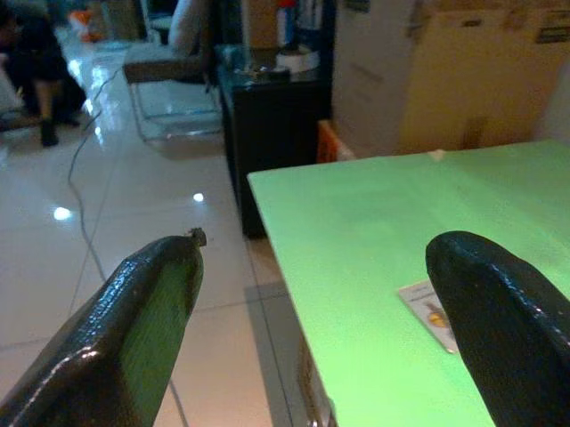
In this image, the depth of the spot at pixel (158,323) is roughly 7.3 centimeters.
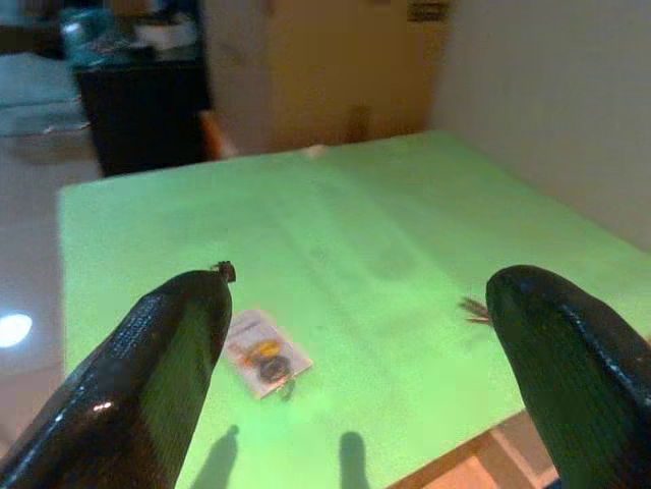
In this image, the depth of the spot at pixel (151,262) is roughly 41.8 centimeters.
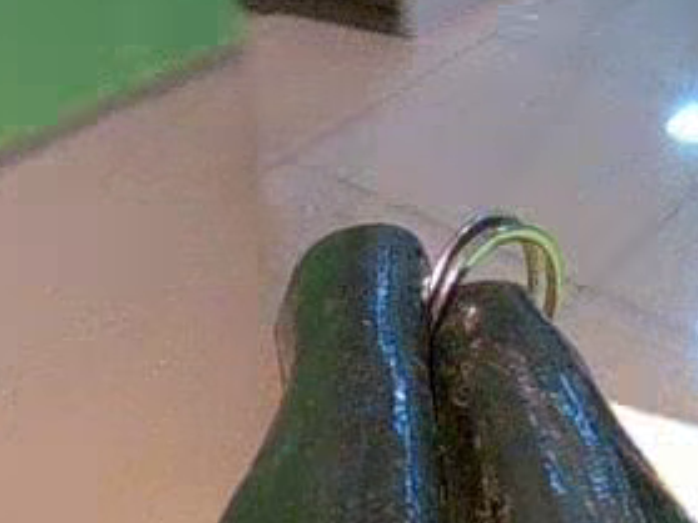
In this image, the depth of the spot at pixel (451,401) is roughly 7.5 centimeters.
